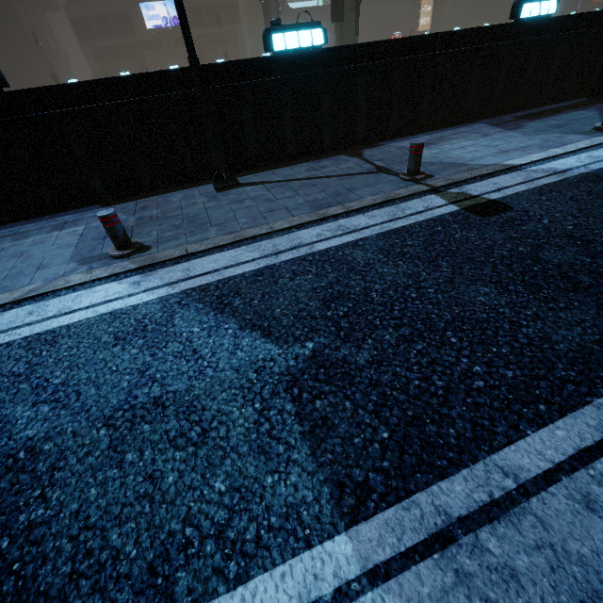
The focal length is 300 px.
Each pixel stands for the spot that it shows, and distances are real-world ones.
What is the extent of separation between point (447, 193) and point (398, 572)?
4.96 metres

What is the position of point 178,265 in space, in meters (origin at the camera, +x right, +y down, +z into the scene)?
(-1.65, -0.49, 4.05)

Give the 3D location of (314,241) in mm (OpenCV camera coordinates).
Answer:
(173, -812, 4090)

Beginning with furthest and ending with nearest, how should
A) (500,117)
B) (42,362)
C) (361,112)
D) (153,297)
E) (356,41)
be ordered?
(356,41) → (500,117) → (361,112) → (153,297) → (42,362)

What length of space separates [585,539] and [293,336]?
2127 millimetres

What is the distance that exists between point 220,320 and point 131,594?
1.99m

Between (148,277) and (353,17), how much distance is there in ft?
70.1

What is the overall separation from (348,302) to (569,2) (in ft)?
409

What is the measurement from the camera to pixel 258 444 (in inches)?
79.9

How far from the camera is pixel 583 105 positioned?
8422 mm

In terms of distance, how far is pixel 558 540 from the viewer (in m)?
1.50

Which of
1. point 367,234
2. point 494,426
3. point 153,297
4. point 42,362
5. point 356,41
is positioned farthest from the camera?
point 356,41

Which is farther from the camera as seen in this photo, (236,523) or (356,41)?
(356,41)

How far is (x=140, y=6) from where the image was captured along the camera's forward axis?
42.9m

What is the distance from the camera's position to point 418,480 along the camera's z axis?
1.77 metres

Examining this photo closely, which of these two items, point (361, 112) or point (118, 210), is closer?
point (118, 210)

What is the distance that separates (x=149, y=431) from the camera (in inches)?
86.1

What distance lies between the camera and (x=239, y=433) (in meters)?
2.10

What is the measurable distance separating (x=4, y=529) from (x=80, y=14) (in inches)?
2510

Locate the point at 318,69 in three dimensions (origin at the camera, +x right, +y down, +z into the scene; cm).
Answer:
(37, -496, 645)

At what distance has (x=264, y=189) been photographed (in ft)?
19.3

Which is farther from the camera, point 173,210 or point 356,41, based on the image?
point 356,41

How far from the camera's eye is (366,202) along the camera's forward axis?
487cm
